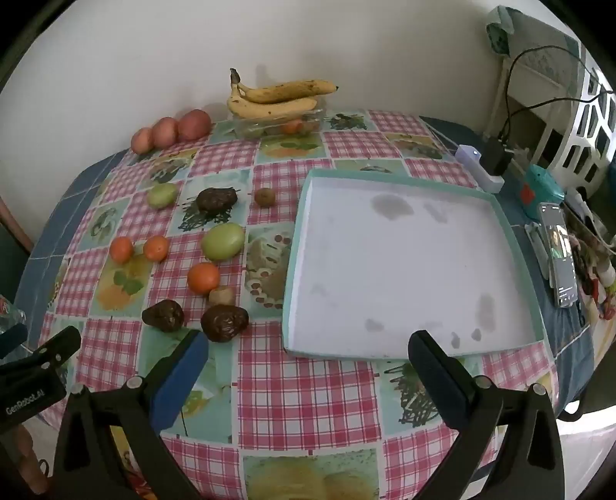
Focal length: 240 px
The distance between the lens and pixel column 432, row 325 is 21.1 centimetres.
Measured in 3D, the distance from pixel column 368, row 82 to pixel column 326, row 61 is 11.3 centimetres.
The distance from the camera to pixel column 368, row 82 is 42.8 centimetres.
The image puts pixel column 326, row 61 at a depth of 38.9 centimetres.
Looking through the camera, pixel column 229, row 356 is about 20.6 centimetres away.
